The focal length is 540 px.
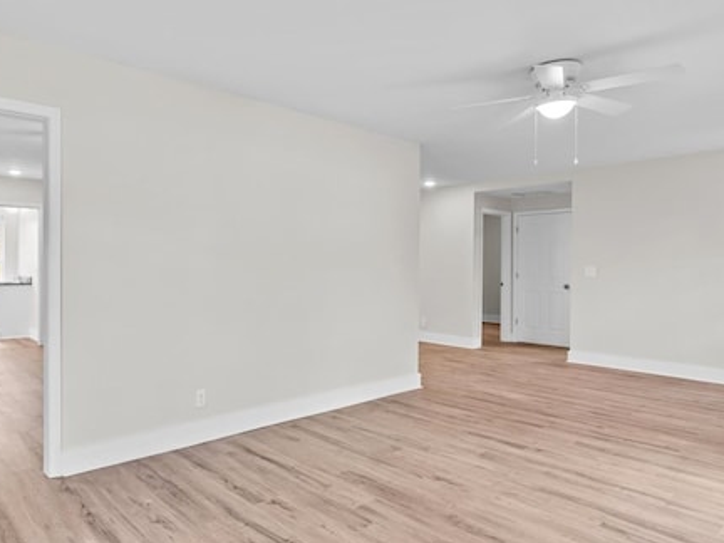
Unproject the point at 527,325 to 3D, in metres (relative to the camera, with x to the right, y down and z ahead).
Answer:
(2.65, 0.89, 9.20)

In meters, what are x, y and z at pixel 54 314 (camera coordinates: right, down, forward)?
(-1.79, 0.25, 2.94)

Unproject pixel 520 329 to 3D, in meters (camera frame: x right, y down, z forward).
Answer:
(2.55, 0.96, 9.25)

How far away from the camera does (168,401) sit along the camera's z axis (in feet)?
11.5

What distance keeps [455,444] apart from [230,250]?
6.96ft

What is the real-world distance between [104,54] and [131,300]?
1.50 metres

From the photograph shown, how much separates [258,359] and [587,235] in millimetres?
4882

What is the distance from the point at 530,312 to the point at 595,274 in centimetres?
215

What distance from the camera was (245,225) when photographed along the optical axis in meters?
3.98

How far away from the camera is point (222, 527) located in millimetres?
2518

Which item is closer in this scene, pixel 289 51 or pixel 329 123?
pixel 289 51

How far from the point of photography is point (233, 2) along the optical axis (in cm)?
250

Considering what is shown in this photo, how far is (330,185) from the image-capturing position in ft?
15.3

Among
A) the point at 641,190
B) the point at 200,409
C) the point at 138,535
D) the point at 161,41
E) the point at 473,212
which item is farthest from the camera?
the point at 473,212

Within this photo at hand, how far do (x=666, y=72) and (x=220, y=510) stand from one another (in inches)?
125

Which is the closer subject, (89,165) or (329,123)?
(89,165)

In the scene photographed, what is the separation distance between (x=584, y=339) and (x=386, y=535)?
538 cm

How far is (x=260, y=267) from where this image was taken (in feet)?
13.5

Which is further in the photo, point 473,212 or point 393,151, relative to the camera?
point 473,212

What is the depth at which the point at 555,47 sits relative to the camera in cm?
318

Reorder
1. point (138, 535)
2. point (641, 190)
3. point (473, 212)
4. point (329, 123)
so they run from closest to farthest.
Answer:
point (138, 535)
point (329, 123)
point (641, 190)
point (473, 212)

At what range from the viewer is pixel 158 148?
3.42m

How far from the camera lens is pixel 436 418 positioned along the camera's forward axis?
458 centimetres
